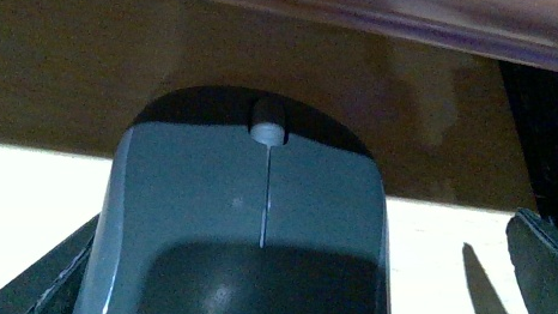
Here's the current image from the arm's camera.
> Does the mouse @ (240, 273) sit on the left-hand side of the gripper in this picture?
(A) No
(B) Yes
B
